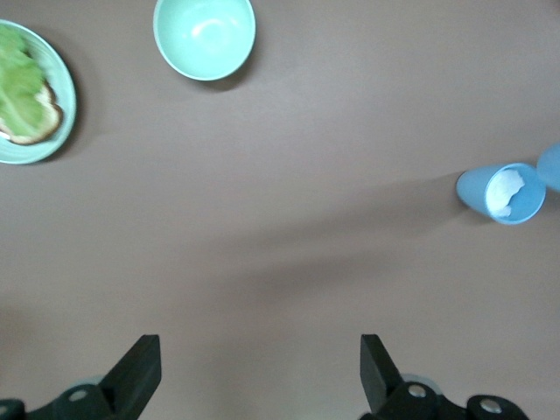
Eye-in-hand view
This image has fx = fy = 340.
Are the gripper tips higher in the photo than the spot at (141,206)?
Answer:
no
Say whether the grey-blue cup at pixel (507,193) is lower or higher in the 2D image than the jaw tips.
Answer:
higher
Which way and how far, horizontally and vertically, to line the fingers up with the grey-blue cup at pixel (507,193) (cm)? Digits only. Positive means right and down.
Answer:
(32.1, -6.3)
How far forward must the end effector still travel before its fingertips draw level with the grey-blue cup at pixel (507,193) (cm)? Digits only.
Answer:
30.7
